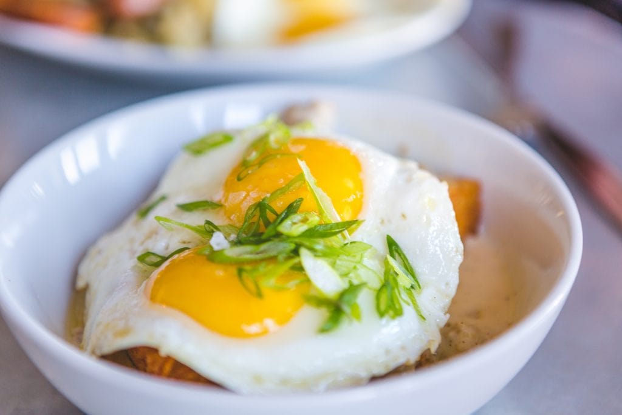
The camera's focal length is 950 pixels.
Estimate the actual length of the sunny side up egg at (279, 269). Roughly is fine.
123 mm, roughly.
